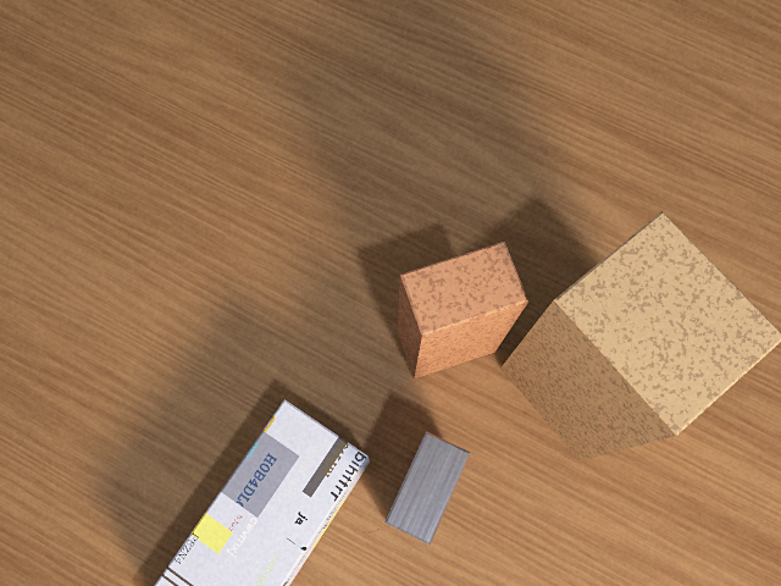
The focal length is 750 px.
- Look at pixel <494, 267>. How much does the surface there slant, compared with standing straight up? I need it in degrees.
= 90
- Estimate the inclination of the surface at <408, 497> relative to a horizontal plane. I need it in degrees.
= 0
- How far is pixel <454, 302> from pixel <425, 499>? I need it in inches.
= 3
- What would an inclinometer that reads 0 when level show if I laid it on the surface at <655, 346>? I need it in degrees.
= 0
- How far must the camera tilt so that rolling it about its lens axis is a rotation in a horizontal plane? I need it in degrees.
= 16
